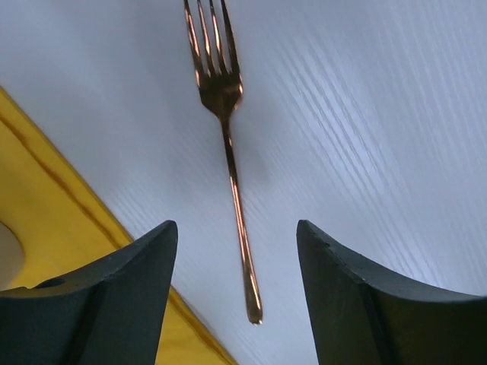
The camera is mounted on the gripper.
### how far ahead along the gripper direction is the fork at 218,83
Close to 6.2 centimeters.

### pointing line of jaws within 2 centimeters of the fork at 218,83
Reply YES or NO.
NO

